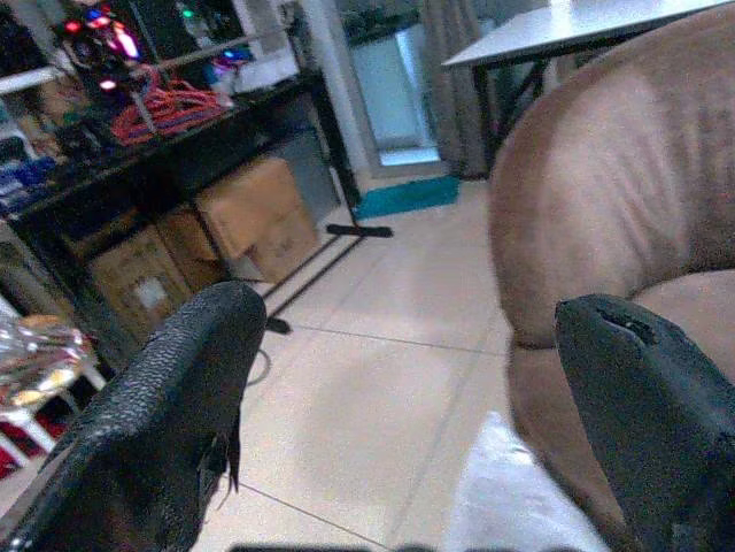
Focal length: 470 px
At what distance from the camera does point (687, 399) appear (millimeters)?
64
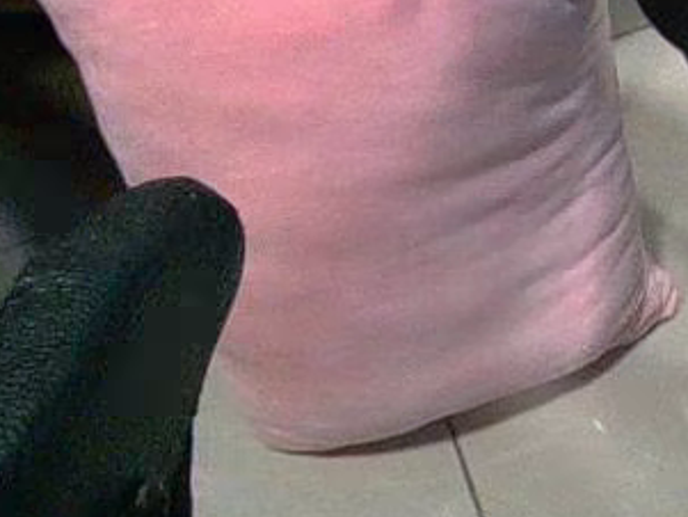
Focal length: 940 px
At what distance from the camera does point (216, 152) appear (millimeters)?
400
